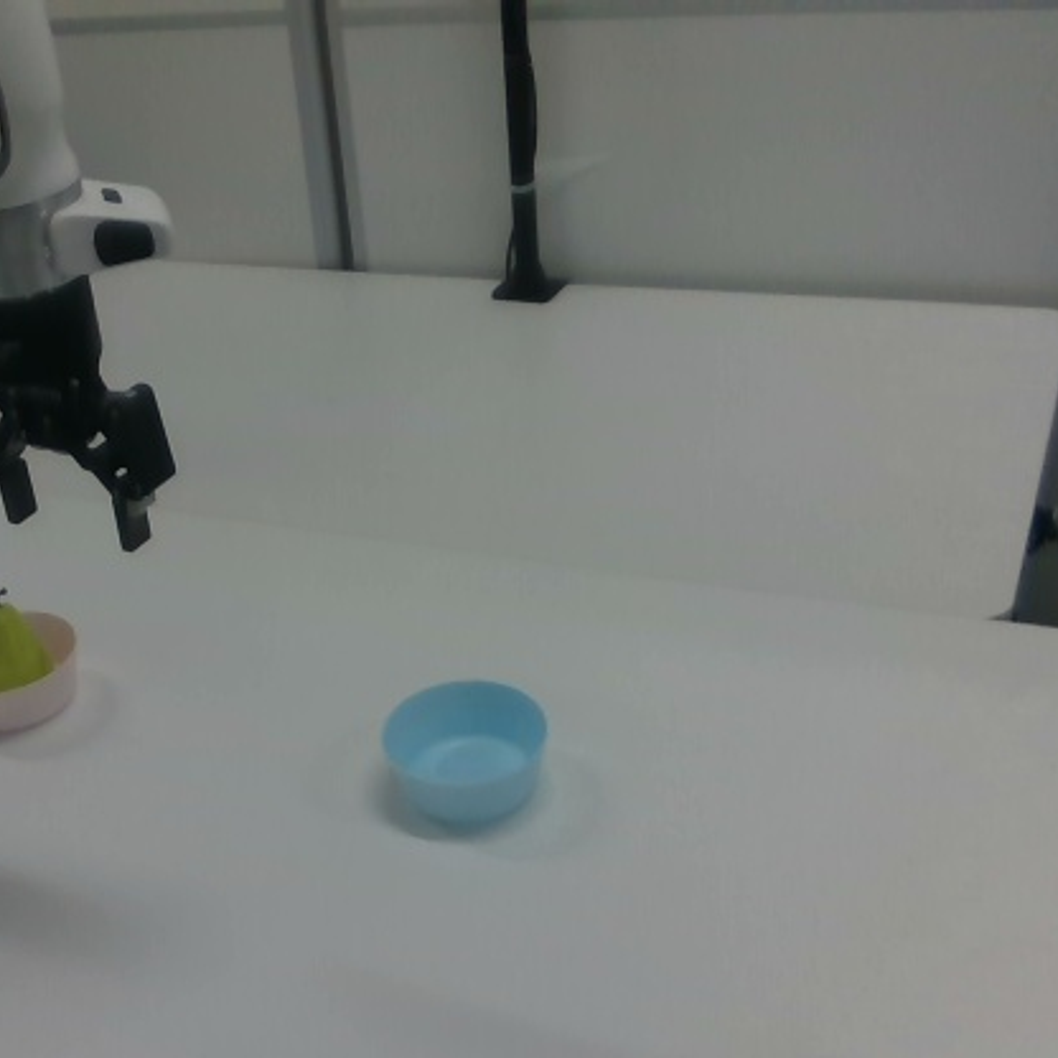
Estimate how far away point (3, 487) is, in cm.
95.7
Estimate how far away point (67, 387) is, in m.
0.878
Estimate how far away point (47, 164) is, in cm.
80.9
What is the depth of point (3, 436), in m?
0.921
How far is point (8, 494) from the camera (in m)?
0.960
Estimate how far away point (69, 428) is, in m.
0.890
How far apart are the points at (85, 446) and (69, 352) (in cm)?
5.8
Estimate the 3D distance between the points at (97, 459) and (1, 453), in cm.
8.0
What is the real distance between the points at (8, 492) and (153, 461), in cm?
11.5
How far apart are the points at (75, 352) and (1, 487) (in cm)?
13.0
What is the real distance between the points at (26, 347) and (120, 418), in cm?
6.4
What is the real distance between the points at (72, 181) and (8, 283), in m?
0.065
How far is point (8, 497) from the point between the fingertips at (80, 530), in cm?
5.0
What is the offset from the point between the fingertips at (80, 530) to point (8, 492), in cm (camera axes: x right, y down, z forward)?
-4.5, -2.4, 0.3
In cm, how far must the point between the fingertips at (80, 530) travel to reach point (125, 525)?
5.3
